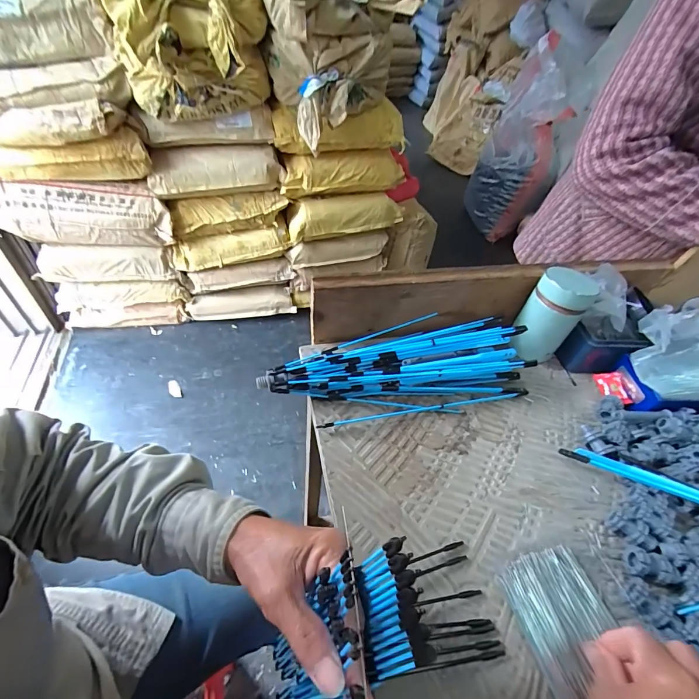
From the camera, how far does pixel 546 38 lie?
1.645 m

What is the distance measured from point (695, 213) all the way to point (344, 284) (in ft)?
1.541

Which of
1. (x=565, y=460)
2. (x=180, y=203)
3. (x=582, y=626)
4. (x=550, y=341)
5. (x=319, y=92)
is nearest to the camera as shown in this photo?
(x=582, y=626)

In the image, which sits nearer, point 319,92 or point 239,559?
point 239,559

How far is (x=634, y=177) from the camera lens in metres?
0.483

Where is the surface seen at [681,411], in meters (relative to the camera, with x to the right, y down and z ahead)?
(0.381, 0.071, 0.422)

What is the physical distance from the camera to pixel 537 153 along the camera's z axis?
6.099ft

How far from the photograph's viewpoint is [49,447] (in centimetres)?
29.2

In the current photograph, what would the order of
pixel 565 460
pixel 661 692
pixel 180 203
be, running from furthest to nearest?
pixel 180 203 → pixel 565 460 → pixel 661 692

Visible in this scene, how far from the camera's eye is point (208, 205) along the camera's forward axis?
47.15 inches

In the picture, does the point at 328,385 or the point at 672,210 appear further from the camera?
the point at 672,210

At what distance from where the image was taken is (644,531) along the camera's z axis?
34.0cm

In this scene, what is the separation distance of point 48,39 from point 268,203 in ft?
2.035

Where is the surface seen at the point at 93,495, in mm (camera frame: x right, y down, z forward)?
(-193, 110, 276)

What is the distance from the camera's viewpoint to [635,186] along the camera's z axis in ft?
1.606

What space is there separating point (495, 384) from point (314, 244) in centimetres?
106.2

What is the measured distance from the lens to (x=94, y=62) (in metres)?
0.892

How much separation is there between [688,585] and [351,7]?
130.3 centimetres

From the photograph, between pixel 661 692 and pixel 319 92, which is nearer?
pixel 661 692

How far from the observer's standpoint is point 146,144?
1043mm

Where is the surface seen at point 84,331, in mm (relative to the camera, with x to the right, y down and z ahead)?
(-971, -67, 1348)

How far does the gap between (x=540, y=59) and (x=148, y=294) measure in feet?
6.704

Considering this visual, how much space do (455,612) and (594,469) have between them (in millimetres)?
224
